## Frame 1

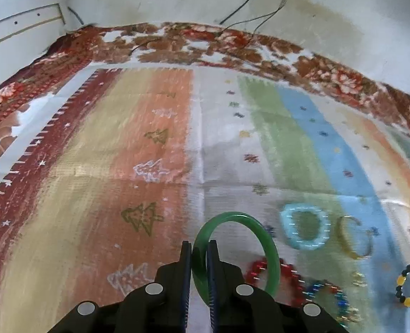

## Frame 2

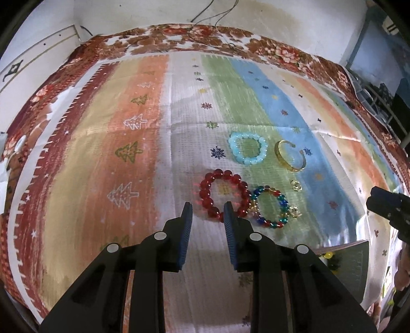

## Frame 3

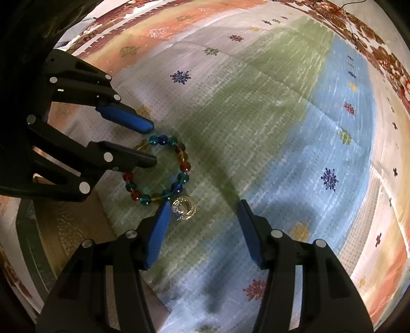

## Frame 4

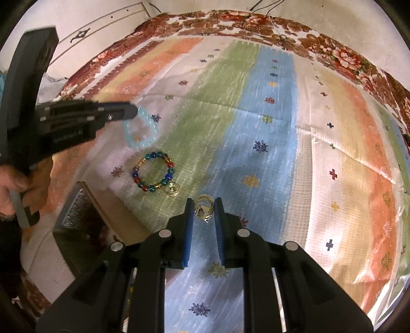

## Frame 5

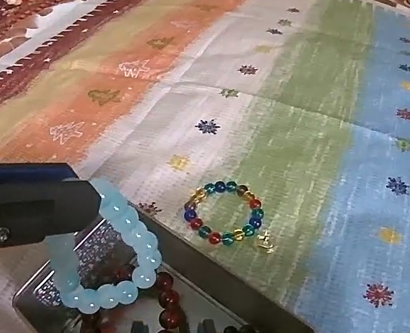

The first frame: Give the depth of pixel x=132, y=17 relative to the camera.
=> 827 millimeters
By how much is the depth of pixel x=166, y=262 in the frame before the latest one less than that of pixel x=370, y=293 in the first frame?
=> 109 millimeters
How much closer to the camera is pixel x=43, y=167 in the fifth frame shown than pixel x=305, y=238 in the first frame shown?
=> 95 millimeters
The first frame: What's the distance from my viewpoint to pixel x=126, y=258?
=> 171 millimeters
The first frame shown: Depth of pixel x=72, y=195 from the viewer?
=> 212 millimeters
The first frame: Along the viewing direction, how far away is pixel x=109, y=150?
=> 276 millimeters
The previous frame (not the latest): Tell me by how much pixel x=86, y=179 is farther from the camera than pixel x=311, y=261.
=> 160 millimeters
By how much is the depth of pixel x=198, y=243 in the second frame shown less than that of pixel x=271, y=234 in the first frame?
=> 62 millimeters
